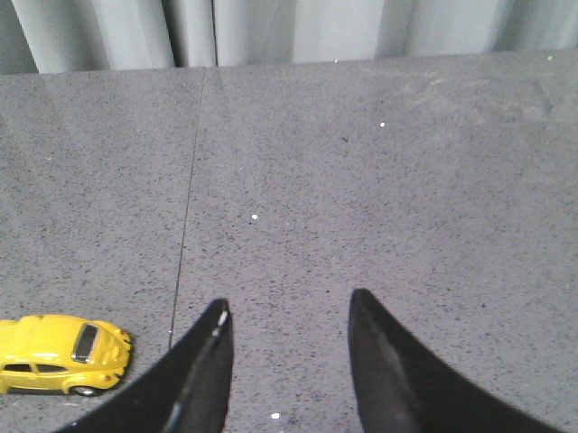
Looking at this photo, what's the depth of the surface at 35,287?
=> 36.4 cm
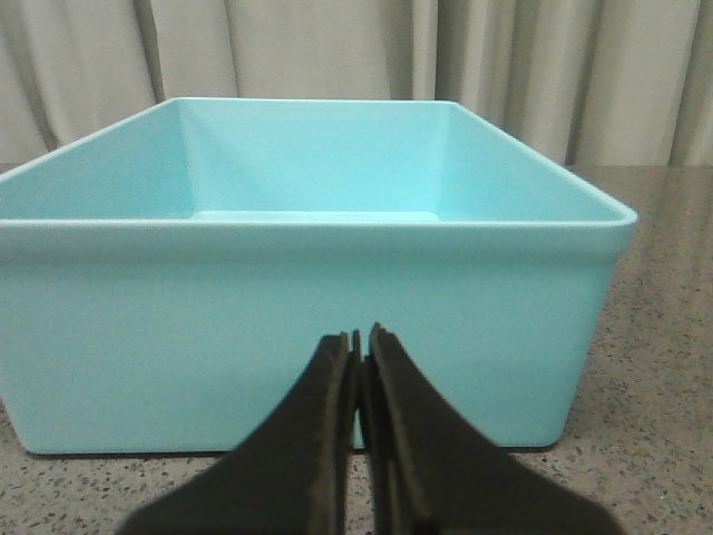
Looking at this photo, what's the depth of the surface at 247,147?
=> 47.5 cm
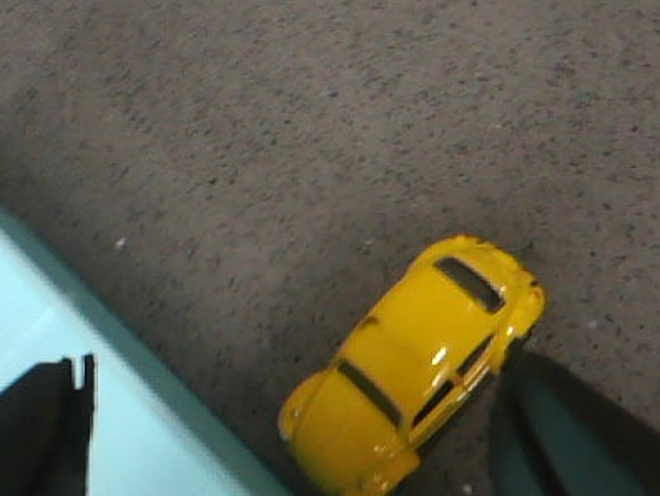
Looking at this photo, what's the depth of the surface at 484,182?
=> 32.1 cm
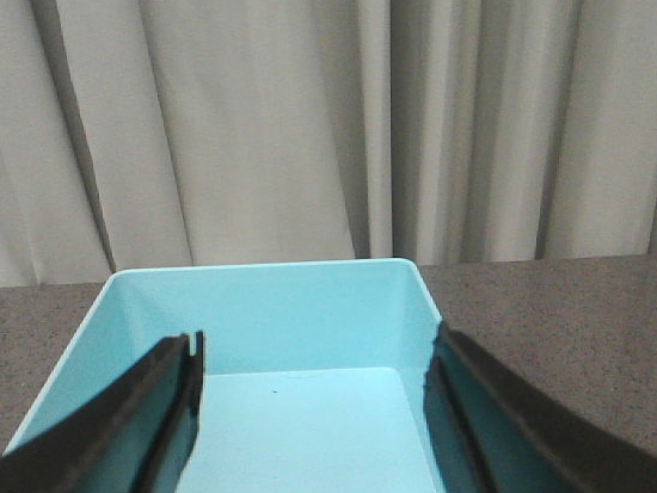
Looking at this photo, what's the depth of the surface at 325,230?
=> 67.2 cm
